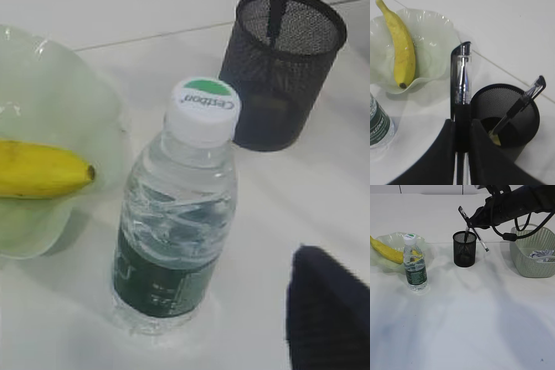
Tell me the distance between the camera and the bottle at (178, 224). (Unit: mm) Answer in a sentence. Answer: That's 304 millimetres.
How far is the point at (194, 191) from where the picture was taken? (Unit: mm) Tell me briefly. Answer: Roughly 294 millimetres.
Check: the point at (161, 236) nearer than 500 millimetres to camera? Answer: Yes.
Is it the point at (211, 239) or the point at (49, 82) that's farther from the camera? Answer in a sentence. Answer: It would be the point at (49, 82).
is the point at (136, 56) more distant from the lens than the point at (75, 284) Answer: Yes.
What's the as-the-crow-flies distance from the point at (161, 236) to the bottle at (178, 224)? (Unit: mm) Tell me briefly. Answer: Best guess: 13 millimetres.
